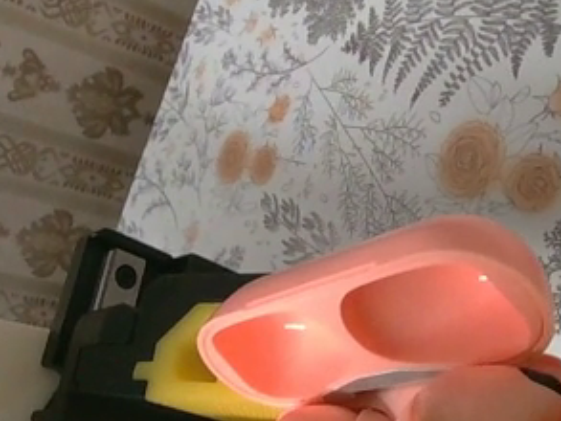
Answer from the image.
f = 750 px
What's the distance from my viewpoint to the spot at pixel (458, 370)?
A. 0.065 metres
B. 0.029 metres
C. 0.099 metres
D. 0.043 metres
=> C
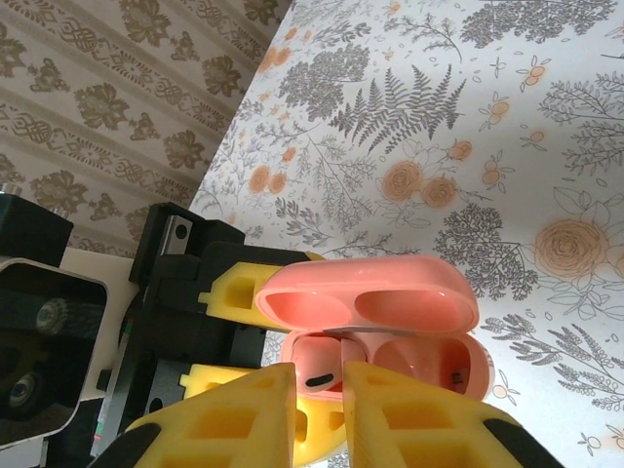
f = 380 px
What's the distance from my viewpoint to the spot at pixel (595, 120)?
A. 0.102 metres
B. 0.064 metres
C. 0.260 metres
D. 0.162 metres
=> C
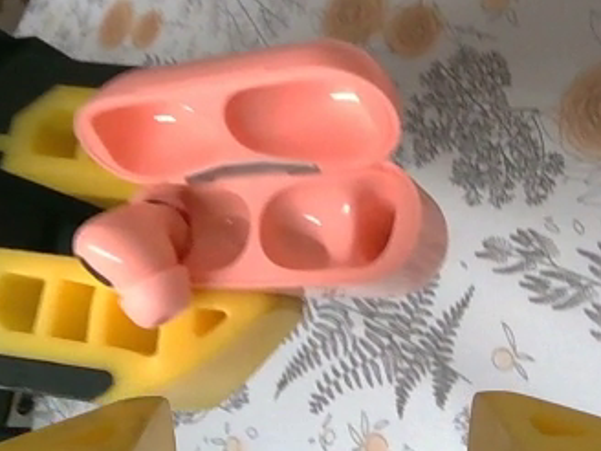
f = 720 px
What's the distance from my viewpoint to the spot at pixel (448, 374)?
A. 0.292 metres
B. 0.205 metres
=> A
